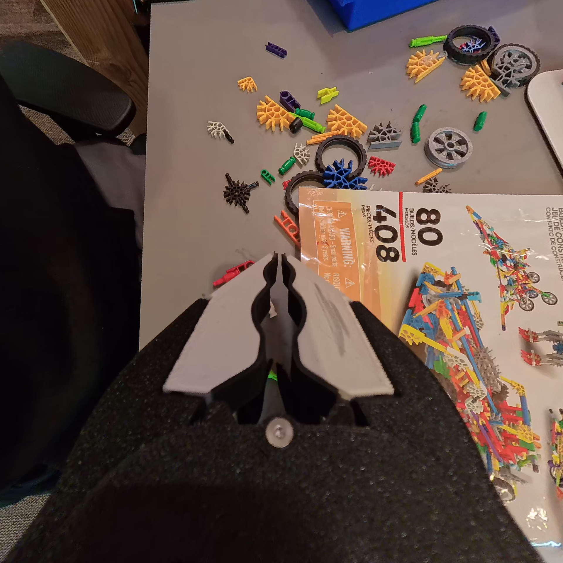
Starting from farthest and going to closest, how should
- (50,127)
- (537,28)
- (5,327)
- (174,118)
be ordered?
(50,127)
(537,28)
(174,118)
(5,327)

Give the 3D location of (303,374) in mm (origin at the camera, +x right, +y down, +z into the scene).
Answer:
(7, 28, 70)

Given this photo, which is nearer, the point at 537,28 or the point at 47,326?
the point at 47,326

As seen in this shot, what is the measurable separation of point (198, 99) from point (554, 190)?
0.33 meters

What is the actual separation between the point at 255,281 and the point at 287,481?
7.5 centimetres

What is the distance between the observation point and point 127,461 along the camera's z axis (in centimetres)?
4.7

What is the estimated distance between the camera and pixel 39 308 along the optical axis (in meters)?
0.18

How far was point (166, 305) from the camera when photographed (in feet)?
0.61

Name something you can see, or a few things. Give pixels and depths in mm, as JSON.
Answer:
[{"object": "grey wheel", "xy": [449, 147], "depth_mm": 209}, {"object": "black snowflake", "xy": [237, 192], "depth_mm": 207}, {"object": "chair armrest", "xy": [61, 88], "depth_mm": 333}, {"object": "blue connector", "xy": [342, 176], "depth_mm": 195}, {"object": "grey table", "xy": [188, 152], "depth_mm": 216}, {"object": "plastic-wrapped instruction booklet", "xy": [442, 274], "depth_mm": 184}]

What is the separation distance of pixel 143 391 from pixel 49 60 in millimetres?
540

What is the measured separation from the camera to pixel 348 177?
0.20 meters

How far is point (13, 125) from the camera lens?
0.19 metres

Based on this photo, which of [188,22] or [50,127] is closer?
[188,22]

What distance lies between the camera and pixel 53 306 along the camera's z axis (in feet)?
0.62

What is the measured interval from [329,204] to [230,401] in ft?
0.54

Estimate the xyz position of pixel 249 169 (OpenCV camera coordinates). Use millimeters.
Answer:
(-29, -101, 212)

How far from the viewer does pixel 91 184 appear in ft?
0.97

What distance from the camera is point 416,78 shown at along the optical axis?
229 mm
